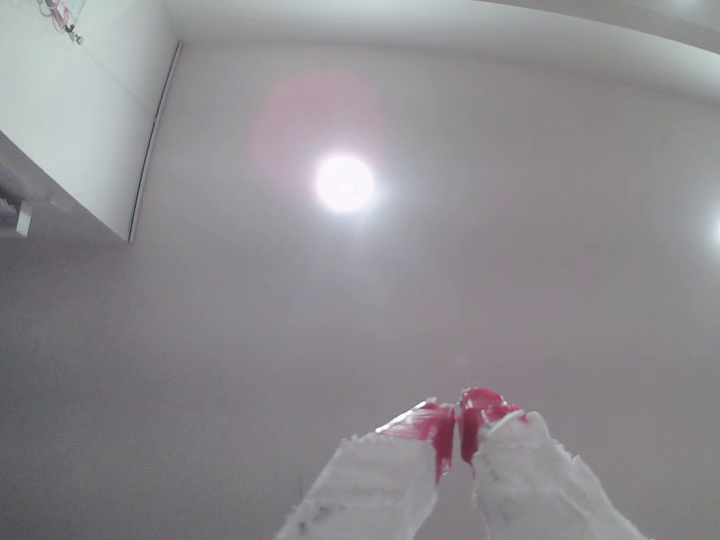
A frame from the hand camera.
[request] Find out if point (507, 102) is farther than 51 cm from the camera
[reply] yes
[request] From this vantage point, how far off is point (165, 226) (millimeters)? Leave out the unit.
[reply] 1058
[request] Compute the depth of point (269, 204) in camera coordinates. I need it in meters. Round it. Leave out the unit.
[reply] 1.07
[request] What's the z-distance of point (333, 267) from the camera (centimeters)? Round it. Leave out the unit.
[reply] 104
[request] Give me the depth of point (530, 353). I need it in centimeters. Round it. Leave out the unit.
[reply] 101
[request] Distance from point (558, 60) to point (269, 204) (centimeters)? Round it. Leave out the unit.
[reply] 63
